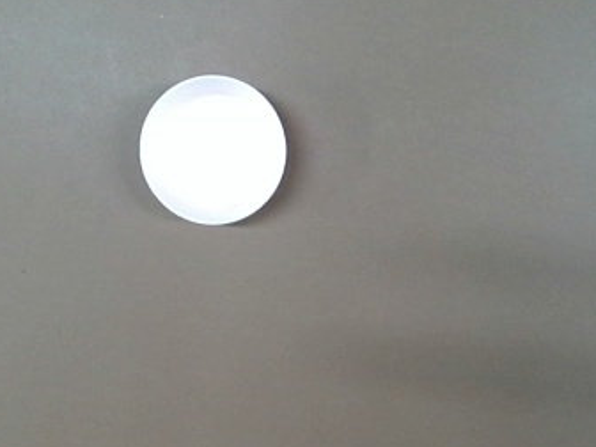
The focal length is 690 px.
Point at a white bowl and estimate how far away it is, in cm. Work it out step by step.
Pixel: (211, 151)
Edge pixels: (213, 75), (213, 226)
Span in the image = 226 - 75 = 151 px
True span ~ 12.2 cm
Distance from the camera = focal length * true span / span in the image = 690 * 12.2 / 151 = 55.7 cm
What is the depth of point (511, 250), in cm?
59.9
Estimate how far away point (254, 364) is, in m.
0.630
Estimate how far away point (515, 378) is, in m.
0.618
